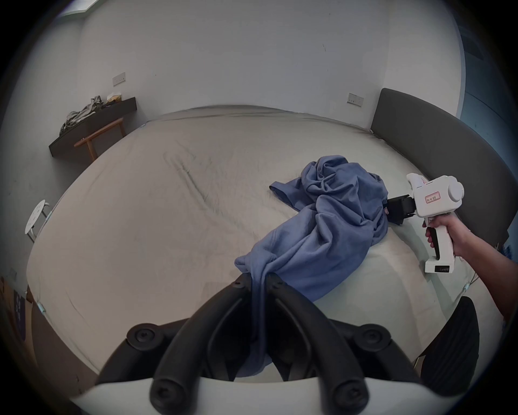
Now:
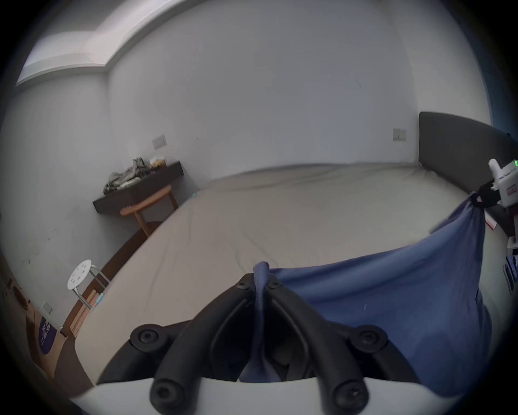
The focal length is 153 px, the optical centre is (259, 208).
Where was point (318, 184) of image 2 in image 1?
[258, 118]
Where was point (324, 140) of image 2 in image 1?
[276, 87]
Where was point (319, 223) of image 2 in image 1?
[244, 137]
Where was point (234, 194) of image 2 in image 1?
[178, 122]
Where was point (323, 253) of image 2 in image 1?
[239, 153]
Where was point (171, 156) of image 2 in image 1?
[128, 92]
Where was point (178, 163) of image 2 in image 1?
[133, 98]
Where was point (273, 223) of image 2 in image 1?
[204, 136]
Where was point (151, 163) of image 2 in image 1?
[108, 98]
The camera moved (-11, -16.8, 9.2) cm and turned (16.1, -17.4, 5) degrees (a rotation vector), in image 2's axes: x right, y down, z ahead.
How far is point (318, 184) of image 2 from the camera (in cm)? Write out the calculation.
Same point in image 1: (258, 118)
Lens distortion: too large to triangulate
Estimated depth ≈ 81.6 cm
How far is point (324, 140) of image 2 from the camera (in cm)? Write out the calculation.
Same point in image 1: (276, 87)
Lens distortion: too large to triangulate
Estimated depth ≈ 103.0 cm
